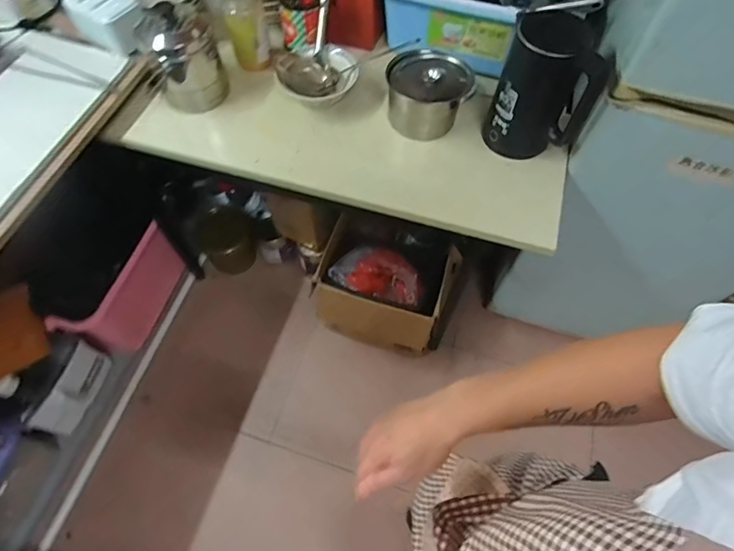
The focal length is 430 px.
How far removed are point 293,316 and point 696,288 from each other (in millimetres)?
1263

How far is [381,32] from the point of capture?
43.19 inches

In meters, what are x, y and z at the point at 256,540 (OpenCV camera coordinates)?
(-0.322, 0.773, 1.268)

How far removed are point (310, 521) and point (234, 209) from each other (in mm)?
1080

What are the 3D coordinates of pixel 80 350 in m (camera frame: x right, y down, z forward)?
(-0.865, 0.226, 1.310)

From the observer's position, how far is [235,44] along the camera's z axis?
1060 millimetres

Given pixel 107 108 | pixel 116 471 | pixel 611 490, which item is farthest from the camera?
pixel 116 471

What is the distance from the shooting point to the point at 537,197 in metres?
0.934

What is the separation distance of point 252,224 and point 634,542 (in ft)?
5.089

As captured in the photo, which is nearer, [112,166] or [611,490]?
[611,490]

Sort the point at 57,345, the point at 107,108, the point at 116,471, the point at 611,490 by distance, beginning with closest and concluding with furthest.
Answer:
the point at 611,490 < the point at 107,108 < the point at 57,345 < the point at 116,471

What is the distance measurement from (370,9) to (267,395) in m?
1.178

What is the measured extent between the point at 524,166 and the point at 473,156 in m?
0.114

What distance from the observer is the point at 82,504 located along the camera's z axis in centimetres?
134.9

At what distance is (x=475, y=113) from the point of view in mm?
1036

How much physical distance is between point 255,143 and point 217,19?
0.429 metres

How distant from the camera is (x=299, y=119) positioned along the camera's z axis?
1000 millimetres

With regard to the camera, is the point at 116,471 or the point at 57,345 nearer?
the point at 57,345

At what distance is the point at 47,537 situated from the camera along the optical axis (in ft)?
4.195

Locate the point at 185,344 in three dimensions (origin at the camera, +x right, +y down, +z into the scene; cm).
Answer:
(-67.9, 25.7, 162.1)

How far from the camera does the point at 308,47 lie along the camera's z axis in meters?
1.057

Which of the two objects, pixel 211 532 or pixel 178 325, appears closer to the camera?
pixel 211 532

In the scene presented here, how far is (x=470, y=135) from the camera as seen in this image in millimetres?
1002
